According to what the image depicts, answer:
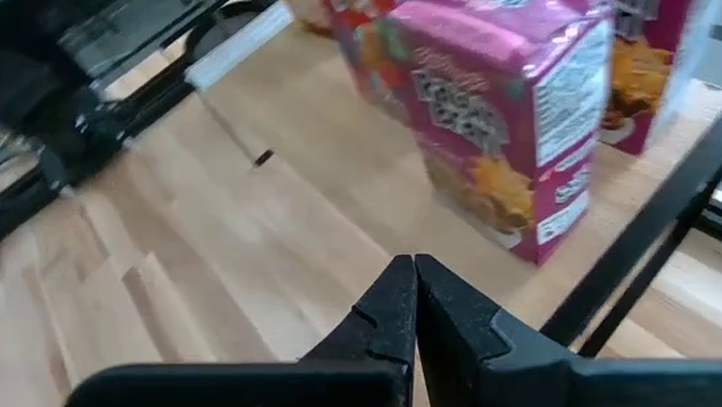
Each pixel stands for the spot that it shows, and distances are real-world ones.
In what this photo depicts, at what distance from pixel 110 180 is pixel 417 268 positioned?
640 mm

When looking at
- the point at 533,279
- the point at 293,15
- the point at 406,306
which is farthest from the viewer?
the point at 293,15

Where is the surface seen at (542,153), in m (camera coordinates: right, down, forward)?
(0.063, -0.017, 0.146)

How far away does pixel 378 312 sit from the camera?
73 millimetres

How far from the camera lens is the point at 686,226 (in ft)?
1.11

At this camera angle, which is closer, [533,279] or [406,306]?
[406,306]

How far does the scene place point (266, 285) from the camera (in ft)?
1.44

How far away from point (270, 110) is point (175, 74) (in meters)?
0.43

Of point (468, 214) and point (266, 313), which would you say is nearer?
point (468, 214)

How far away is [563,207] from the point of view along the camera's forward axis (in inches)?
7.29

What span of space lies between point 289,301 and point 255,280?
5.0cm

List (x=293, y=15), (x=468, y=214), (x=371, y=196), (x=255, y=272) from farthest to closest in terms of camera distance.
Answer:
(x=255, y=272) > (x=293, y=15) > (x=371, y=196) > (x=468, y=214)

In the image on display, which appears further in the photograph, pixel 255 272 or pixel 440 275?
pixel 255 272

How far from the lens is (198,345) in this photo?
42.6cm

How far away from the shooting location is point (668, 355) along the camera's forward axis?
0.981 ft

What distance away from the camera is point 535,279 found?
21.0 centimetres

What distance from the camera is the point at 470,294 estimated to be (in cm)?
8.0

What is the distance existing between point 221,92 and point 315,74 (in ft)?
0.30

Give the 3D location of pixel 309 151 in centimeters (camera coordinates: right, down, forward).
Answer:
(-3.7, -3.7, 31.1)

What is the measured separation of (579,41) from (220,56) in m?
0.37

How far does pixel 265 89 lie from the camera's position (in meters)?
0.37

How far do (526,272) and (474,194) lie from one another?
0.163ft

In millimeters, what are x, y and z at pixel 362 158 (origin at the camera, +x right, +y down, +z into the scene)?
(1, -31, 291)
